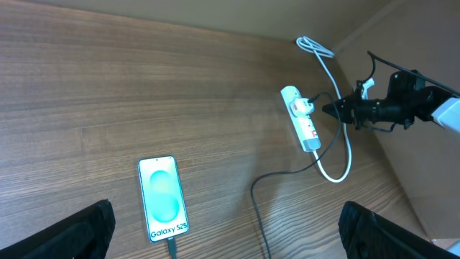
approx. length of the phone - 0.144 metres
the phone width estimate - 0.069 metres
